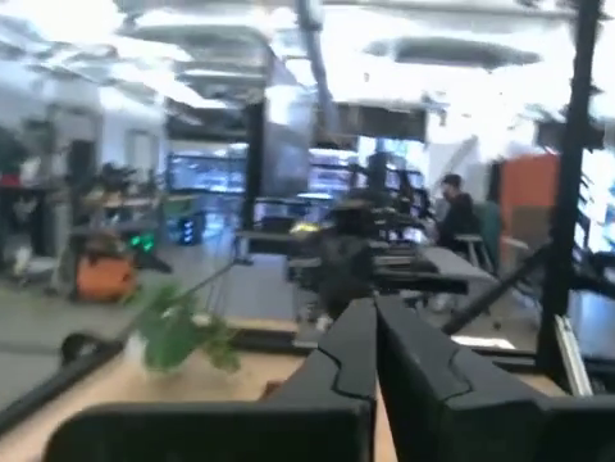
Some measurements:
The z-distance from the camera to pixel (x=83, y=181) is 4.0 meters.
Pixel (x=36, y=168) appears at a camera distance of 3.9 meters.
The distance between the camera and pixel (x=352, y=84) comes out to 3.8 meters.
Pixel (x=294, y=40) and pixel (x=405, y=272) differ in depth, and the closer of them is pixel (x=405, y=272).
